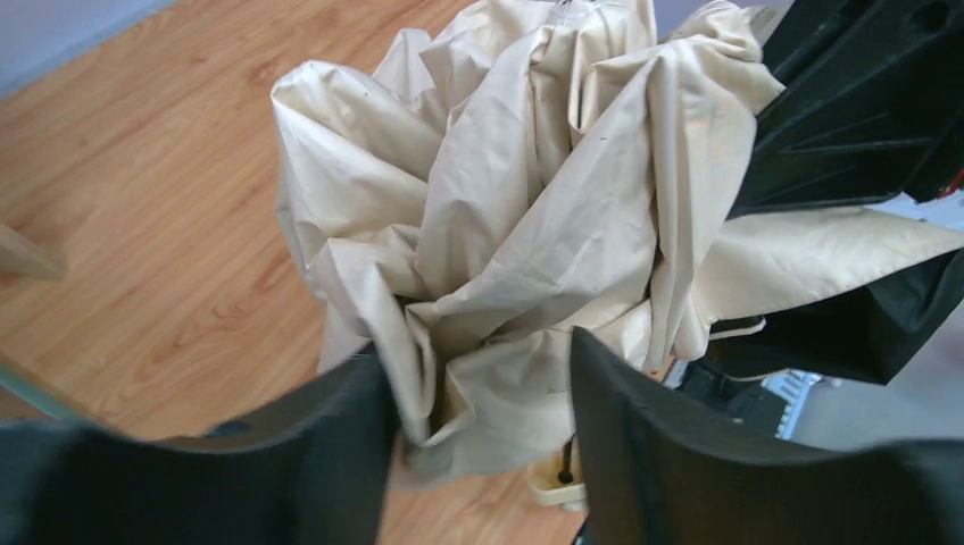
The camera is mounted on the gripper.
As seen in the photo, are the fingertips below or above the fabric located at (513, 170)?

below

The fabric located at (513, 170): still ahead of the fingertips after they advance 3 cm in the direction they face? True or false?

false

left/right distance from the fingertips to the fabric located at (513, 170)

0.7 cm to the right

